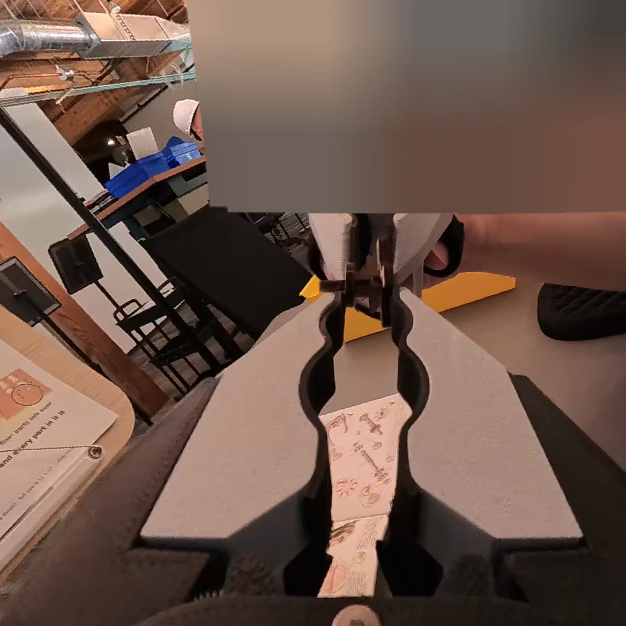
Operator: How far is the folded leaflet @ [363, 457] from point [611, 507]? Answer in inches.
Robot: 14.4in
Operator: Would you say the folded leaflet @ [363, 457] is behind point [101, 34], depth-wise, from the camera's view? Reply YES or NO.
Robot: NO
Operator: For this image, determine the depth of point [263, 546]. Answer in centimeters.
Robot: 6.7cm
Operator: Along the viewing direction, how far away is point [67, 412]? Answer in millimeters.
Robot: 429mm
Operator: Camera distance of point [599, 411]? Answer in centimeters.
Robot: 29.8cm
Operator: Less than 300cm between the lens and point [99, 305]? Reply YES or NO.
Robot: NO
